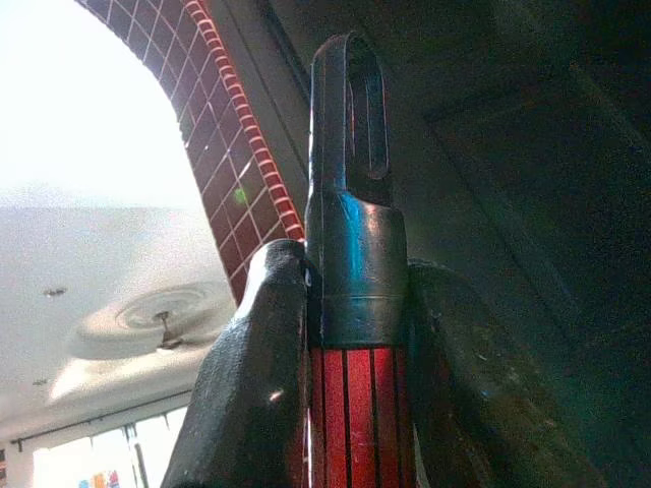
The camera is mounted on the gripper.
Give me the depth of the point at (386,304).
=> 3.2 in.
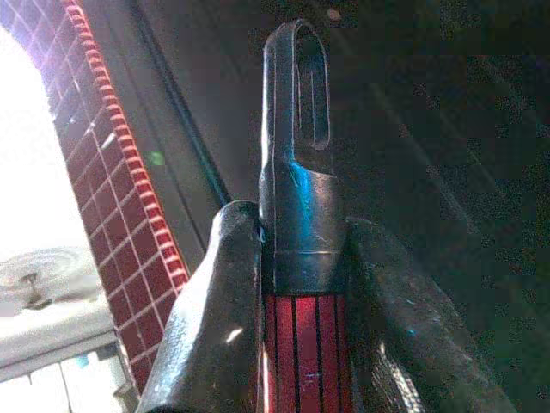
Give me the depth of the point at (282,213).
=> 3.1 in.
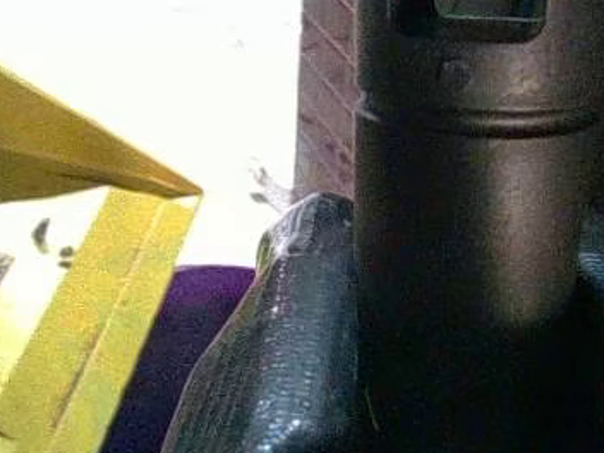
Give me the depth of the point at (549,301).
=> 2.5 in.
